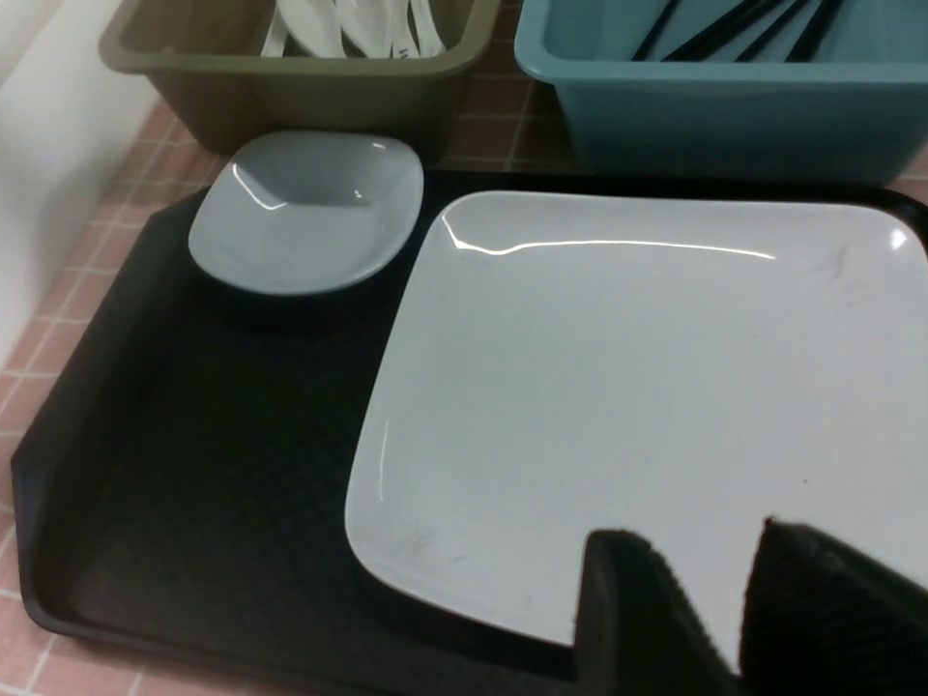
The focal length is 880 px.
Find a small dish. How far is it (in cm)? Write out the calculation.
Location: (308, 211)
Edge pixels: (198, 214), (418, 214)
Apparent size = 418 - 198 = 220 px
Actual size ≈ 13.1 cm
Distance from the camera = focal length · actual size / apparent size = 880 · 13.1 / 220 = 52.4 cm
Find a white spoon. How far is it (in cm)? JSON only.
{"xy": [308, 35], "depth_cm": 61.5}
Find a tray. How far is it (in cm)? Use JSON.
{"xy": [180, 465], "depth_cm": 45.1}
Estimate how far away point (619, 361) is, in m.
0.438
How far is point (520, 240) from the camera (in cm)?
48.8
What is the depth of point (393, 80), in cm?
46.9
